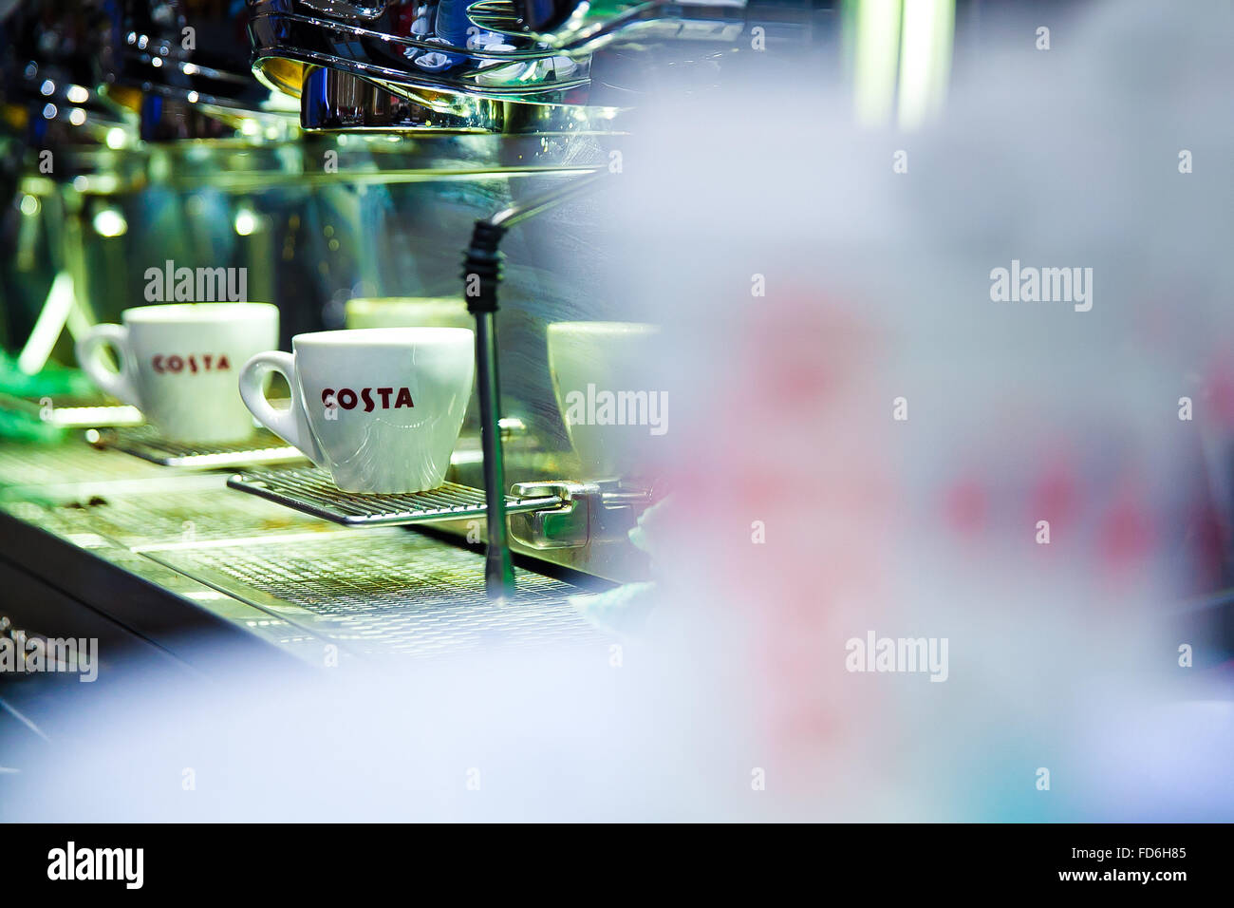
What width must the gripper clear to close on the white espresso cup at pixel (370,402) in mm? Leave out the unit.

101

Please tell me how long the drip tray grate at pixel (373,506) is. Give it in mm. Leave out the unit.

150

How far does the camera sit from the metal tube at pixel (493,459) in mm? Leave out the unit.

969

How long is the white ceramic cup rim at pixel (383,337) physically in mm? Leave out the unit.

83

